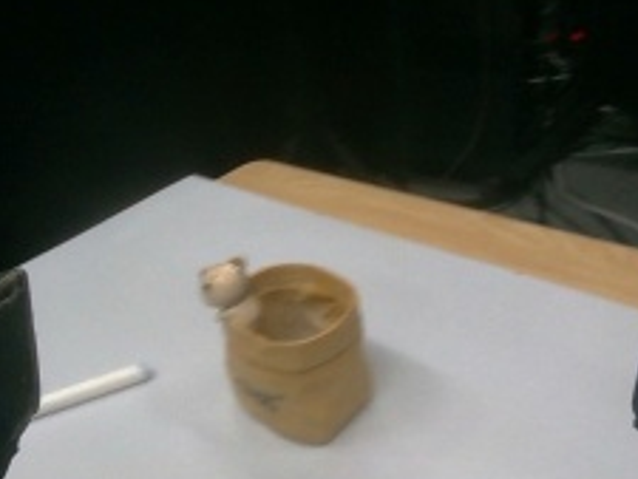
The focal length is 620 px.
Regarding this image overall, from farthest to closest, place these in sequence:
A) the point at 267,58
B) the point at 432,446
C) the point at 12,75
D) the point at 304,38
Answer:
the point at 304,38
the point at 267,58
the point at 12,75
the point at 432,446

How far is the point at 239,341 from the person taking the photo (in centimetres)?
32.3

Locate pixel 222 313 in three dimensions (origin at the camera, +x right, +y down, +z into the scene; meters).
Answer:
(-0.053, 0.040, 0.330)

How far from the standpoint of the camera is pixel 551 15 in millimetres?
1893

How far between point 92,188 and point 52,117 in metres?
0.145

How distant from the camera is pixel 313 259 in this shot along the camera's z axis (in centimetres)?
51.4

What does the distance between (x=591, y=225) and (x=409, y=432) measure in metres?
1.448

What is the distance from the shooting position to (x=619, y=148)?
6.412 ft

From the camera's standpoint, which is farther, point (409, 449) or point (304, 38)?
point (304, 38)

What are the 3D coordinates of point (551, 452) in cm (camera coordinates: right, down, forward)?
(11.8, 10.9, 32.0)

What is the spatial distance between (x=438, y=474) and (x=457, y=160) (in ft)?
4.651

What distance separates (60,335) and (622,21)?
6.002 ft

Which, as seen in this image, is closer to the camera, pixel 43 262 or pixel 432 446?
pixel 432 446

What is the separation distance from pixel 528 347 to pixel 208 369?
0.678ft

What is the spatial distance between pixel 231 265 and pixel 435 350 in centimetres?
15.2

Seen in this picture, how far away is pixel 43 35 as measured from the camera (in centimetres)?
99.6

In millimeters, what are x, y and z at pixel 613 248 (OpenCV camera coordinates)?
(229, 7, 500)

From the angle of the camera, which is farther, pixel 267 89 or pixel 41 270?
pixel 267 89

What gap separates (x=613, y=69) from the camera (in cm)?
189.9

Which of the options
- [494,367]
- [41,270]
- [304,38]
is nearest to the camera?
[494,367]

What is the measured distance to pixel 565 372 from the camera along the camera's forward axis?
366 millimetres

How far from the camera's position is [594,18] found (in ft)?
6.340

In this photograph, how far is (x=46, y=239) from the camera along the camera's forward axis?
1.040 meters
